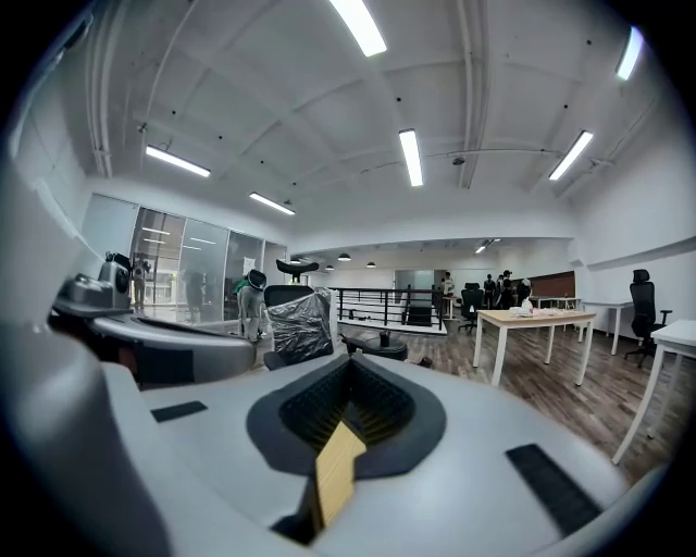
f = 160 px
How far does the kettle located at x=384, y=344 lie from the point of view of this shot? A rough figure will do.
Approx. 37 centimetres
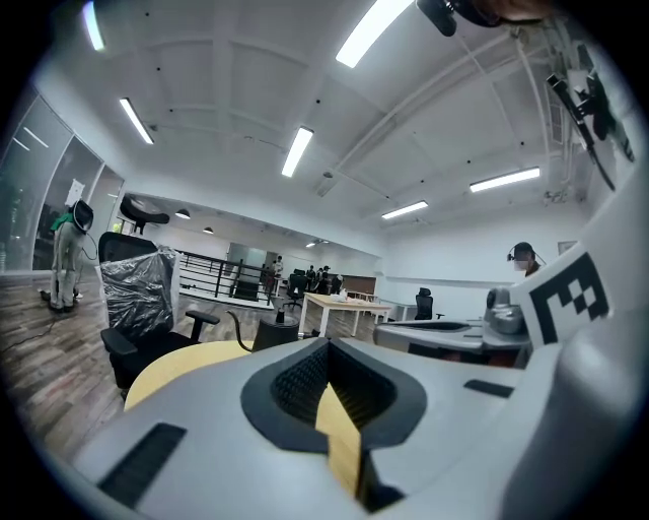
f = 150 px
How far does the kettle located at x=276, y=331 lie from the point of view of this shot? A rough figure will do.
Approx. 34 centimetres
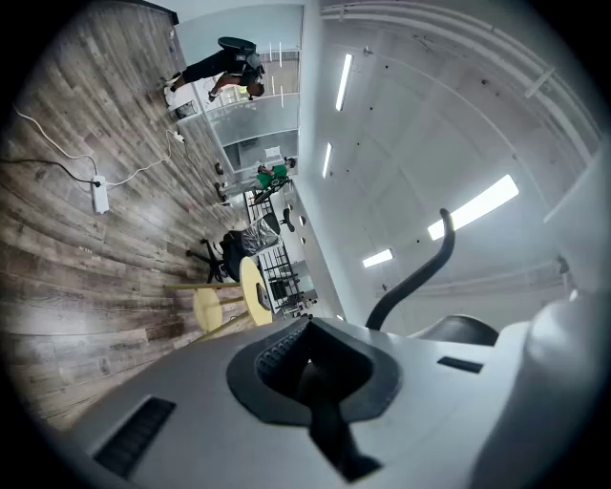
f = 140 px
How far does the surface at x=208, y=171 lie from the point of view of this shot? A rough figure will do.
Approx. 230 centimetres
